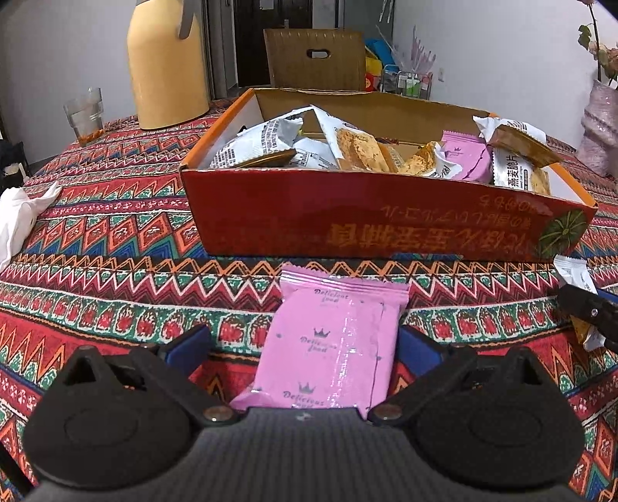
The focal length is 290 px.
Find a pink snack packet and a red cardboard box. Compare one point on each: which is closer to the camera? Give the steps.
Pink snack packet: pixel (332, 344), depth ≈ 12.8 cm
Red cardboard box: pixel (367, 228), depth ≈ 17.2 cm
Compare the depths: 12.8 < 17.2
Answer: pink snack packet
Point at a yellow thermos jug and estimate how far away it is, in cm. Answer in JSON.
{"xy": [166, 62], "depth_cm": 34.7}
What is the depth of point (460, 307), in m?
0.165
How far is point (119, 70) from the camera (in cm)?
183.6
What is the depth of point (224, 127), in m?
0.211
